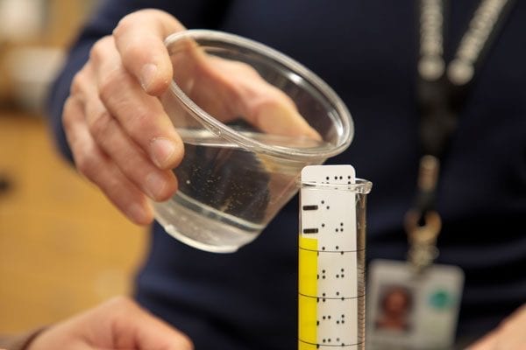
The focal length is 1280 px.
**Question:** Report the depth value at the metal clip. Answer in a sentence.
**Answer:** The depth is 74.0 centimeters.

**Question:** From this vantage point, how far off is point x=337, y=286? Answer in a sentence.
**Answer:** The camera is 49.6 centimeters from point x=337, y=286.

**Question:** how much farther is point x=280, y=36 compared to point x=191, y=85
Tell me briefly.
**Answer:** 18.0 centimeters more distance.

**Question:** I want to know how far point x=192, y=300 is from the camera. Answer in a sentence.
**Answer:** It's 75.8 centimeters away.

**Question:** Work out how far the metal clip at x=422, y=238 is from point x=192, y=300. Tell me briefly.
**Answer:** roughly 14.0 centimeters

